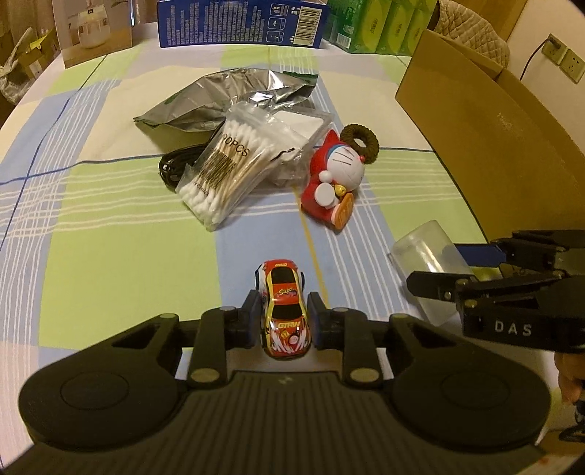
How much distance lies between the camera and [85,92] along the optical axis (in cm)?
26.4

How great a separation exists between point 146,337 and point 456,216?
29.4cm

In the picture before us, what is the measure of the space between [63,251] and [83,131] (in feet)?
0.498

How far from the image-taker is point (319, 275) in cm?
19.4

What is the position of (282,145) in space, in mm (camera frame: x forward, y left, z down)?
(199, 3, -65)

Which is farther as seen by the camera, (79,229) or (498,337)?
(79,229)

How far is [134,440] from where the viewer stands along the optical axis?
3.5cm

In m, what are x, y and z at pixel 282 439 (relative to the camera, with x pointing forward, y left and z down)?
(0.041, 0.001, 0.040)

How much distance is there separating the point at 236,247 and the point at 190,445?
0.162m

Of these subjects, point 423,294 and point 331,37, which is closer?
point 423,294

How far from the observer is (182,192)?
7.65 inches

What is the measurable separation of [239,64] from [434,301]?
37.0 centimetres

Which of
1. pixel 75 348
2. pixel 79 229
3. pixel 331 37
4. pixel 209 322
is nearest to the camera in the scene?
pixel 209 322

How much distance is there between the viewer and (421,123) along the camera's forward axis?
31.6 centimetres

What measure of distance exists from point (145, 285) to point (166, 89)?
0.806 feet

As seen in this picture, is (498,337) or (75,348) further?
(75,348)

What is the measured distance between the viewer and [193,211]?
0.639 ft

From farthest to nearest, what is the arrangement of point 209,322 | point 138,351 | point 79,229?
point 79,229 → point 209,322 → point 138,351

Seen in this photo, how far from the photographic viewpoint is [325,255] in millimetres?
204

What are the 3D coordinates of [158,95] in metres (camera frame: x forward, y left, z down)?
(0.272, 0.153, -0.164)

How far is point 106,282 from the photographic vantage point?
0.162 meters

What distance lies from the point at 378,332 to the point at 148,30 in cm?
61.4

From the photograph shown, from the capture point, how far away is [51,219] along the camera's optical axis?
175mm
